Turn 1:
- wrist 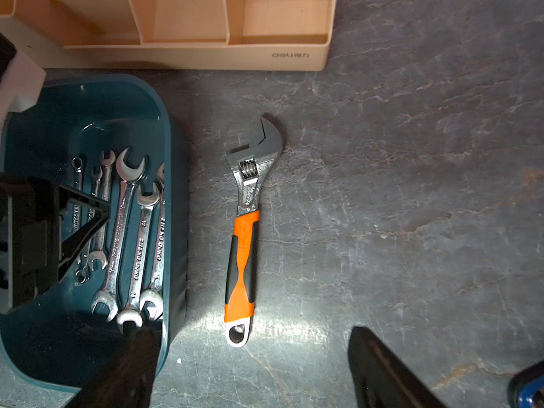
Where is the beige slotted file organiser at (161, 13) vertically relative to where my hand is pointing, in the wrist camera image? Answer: 11.7 centimeters up
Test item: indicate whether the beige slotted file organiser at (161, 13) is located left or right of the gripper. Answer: left
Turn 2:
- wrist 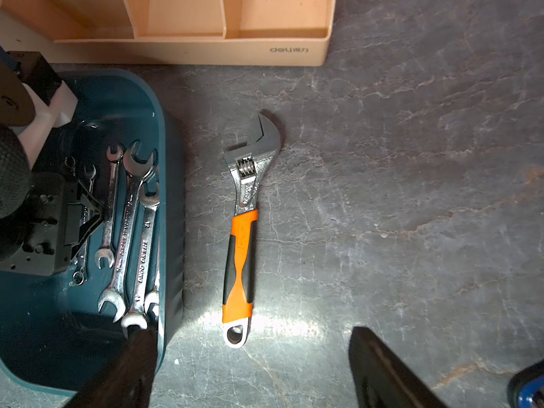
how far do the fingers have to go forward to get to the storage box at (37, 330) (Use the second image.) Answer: 11.6 centimeters
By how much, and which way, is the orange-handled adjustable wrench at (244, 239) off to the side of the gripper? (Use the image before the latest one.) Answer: 0.7 centimeters to the left
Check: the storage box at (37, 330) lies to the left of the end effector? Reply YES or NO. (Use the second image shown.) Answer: YES
